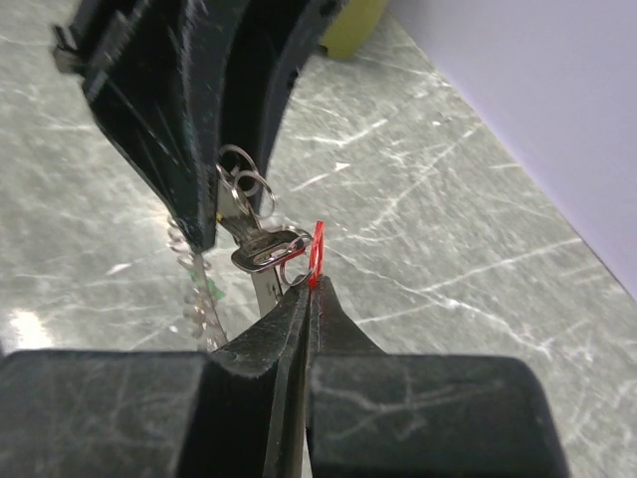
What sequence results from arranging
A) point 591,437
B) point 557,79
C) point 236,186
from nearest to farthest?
1. point 236,186
2. point 591,437
3. point 557,79

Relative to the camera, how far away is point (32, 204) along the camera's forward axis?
0.411 m

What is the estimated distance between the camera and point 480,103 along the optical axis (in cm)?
66.1

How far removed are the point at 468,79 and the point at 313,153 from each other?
0.327 meters

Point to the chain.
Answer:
(194, 293)

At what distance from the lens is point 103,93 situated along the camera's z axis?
15.7 cm

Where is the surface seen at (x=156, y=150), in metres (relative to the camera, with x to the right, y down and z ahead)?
(-0.074, -0.038, 0.170)

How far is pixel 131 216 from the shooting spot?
434 millimetres

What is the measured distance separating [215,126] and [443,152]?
51.1 cm

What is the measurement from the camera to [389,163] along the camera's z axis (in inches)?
22.26

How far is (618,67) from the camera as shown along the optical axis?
486mm

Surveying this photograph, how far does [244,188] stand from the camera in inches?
7.19

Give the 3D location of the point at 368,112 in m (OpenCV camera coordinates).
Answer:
(0.066, -0.191, 0.597)

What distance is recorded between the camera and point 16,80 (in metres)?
0.465

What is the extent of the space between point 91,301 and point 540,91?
648mm

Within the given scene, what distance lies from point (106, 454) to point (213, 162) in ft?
0.457

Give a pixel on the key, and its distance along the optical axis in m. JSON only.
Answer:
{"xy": [264, 252], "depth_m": 0.153}

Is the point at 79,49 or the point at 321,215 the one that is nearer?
the point at 79,49

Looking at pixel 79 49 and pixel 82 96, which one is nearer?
pixel 79 49
